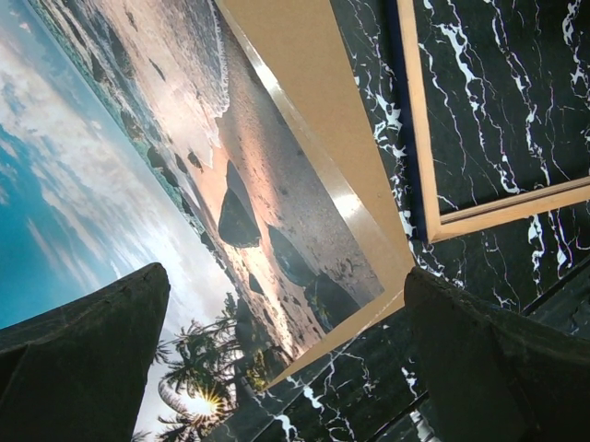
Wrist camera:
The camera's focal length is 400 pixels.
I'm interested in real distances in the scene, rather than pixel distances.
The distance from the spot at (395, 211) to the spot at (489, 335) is 29cm.
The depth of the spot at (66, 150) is 27cm.
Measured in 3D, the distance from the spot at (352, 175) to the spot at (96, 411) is 29cm.
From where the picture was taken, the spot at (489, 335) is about 9cm away.
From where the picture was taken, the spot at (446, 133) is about 39cm away.
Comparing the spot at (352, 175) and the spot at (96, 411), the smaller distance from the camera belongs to the spot at (96, 411).
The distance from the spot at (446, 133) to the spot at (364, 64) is 11cm.
